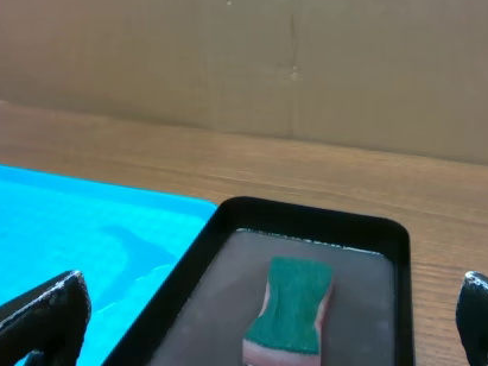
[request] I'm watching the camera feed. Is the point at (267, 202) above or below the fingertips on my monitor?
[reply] Above
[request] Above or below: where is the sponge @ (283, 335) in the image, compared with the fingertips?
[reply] Below
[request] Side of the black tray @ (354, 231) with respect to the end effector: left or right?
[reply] Right
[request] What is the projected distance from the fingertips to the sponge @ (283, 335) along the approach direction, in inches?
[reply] ~4.5 inches
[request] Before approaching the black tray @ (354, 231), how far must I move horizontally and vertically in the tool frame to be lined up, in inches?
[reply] 3.2 inches right / 6.3 inches down
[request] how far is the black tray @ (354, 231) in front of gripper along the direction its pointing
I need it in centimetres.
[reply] ~24.3 centimetres
